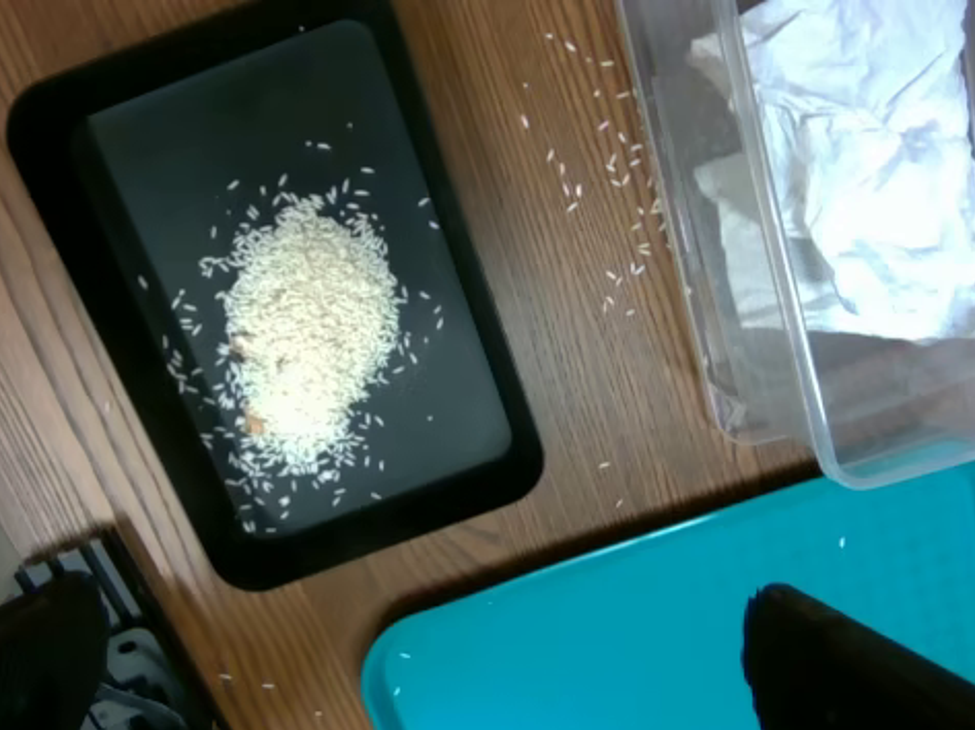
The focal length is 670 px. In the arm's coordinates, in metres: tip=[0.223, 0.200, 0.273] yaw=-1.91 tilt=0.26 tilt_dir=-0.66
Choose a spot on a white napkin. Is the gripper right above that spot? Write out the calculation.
White napkin: at (901, 219)
Spot straight below the gripper: (386, 325)
Gap right in the image ≈ 0.253 m
Gap up in the image ≈ 0.062 m
Image right, in the arm's axes = (cos(yaw), sin(yaw)) = (cos(-1.91), sin(-1.91)) = (-0.333, -0.943)
Image up, in the arm's axes = (-sin(yaw), cos(yaw)) = (0.943, -0.333)
Move = gap right × image right + gap up × image up = 0.253 × (-0.333, -0.943) + 0.062 × (0.943, -0.333) = (-0.026, -0.259) m
Target = tip + move = (0.223, 0.200) + (-0.026, -0.259) = (0.197, -0.059) m
Length of the move = √((-0.026)² + (-0.259)²) = 0.260 m
Lined up (within 0.02 m)? 0.260 ≥ 0.02, so no
